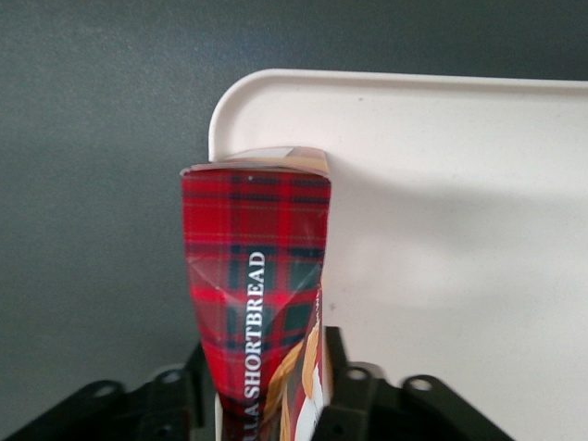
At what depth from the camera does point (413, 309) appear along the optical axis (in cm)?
21.2

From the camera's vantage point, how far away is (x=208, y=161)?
7.69 inches

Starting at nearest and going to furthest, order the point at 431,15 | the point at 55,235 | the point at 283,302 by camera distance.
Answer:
the point at 283,302 < the point at 431,15 < the point at 55,235

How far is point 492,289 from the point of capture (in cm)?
20.9

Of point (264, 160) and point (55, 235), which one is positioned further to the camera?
point (55, 235)

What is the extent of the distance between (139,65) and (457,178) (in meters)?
0.18

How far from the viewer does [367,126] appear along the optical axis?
0.19 meters

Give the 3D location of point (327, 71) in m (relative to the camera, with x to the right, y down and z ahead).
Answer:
(0.017, -0.074, 0.180)

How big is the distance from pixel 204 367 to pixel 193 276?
0.04 m

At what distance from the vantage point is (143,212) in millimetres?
201

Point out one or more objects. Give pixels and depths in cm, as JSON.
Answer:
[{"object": "box", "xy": [257, 304], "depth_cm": 10.6}]

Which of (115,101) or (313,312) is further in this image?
(115,101)

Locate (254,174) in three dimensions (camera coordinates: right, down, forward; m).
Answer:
(-0.012, -0.014, 0.107)

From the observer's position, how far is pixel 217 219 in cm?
10.2

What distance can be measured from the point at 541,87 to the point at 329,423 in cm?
19.1

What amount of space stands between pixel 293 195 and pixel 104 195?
0.14m

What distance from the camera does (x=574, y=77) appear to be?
0.18m

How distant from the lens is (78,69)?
18.6 cm
